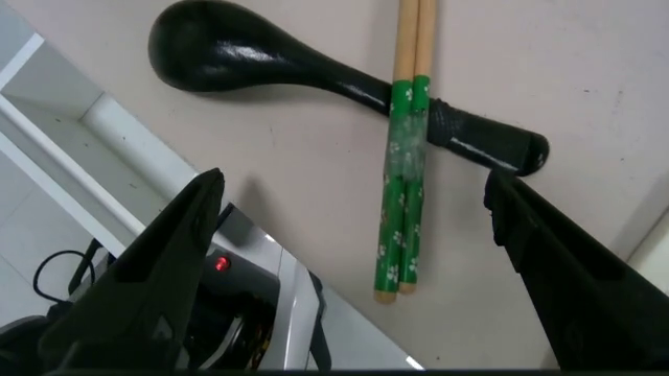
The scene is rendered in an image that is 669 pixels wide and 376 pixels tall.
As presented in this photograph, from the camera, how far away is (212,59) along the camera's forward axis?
0.130 m

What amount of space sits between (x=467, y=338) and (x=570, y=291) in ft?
0.236

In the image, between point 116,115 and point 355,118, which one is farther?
point 116,115

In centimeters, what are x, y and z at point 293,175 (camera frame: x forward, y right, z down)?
(14.7, -1.7, -0.6)

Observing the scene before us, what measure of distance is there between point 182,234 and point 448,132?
0.100m

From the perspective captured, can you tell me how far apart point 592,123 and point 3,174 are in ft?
4.753

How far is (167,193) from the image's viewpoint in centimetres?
58.0

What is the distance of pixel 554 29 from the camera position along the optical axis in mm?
149

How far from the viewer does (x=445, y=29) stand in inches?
5.90

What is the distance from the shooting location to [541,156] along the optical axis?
0.131 meters

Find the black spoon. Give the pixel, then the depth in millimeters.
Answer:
[261,63], 127 millimeters

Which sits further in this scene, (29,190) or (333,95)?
(29,190)

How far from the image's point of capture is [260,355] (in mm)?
729

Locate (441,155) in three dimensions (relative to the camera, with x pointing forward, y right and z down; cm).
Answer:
(14.5, 4.7, -1.5)

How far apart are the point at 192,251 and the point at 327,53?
103 millimetres

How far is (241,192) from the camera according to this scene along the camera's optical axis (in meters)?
0.147

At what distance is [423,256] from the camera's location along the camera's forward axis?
143 millimetres

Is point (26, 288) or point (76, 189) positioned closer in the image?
point (76, 189)
